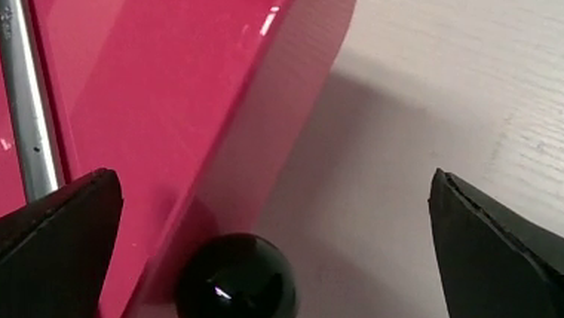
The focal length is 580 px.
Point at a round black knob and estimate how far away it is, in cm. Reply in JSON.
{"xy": [236, 294], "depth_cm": 13.4}
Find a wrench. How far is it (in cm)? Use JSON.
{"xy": [24, 98], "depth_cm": 18.6}
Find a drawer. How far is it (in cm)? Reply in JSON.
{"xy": [196, 24], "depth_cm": 17.1}
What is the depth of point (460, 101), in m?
0.239
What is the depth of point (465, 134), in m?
0.235
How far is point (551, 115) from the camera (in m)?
0.220
